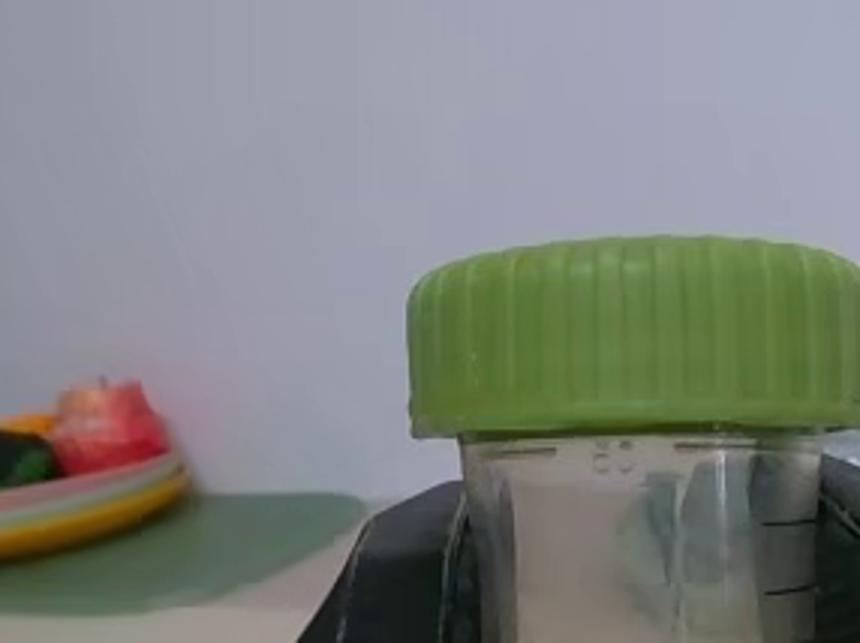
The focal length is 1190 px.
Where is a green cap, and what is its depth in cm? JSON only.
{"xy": [596, 335], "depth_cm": 7.8}
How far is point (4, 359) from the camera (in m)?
0.847
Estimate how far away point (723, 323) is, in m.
0.078
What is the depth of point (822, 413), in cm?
8.2
